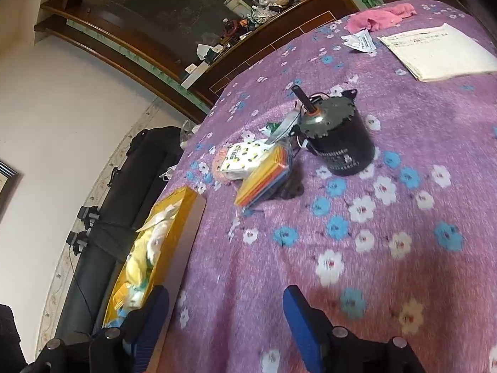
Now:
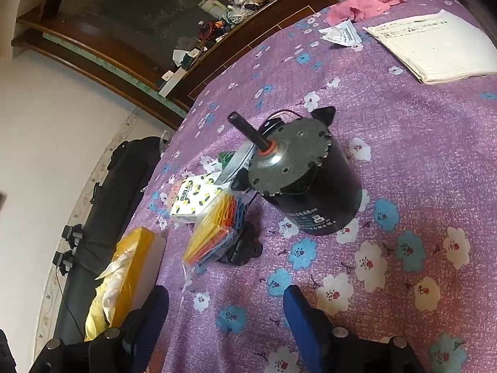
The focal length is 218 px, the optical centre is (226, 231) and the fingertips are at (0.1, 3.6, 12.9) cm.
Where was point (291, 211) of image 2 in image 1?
[330, 151]
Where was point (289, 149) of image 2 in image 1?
[328, 113]
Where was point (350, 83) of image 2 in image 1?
[365, 80]
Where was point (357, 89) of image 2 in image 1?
[370, 84]
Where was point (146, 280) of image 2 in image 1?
[188, 232]
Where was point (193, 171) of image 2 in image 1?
[234, 143]
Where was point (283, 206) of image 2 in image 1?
[325, 148]
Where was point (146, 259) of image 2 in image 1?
[189, 213]
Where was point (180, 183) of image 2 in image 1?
[225, 149]
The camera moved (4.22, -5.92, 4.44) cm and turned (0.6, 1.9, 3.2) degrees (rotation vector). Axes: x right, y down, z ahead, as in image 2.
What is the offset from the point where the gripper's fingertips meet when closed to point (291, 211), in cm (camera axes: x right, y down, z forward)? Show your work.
Match in image 1: (330, 151)
Lens distortion: too large to triangulate
Depth ≈ 11.9 cm
Right of the camera ≈ 3.7 cm
Down from the camera ≈ -1.1 cm
Offset = (right, down, depth) - fingertips = (3.7, -1.1, 11.9) - (0.1, 3.6, 12.9) = (3.6, -4.7, -1.0) cm
Between the fingers? no
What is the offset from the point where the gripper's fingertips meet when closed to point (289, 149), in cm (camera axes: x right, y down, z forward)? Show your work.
Match in image 1: (328, 113)
Lens distortion: too large to triangulate
Depth ≈ 11.3 cm
Right of the camera ≈ 3.6 cm
Down from the camera ≈ -4.6 cm
Offset = (right, down, depth) - fingertips = (3.6, -4.6, 11.3) - (0.1, 3.6, 12.9) = (3.5, -8.2, -1.6) cm
Between the fingers? no
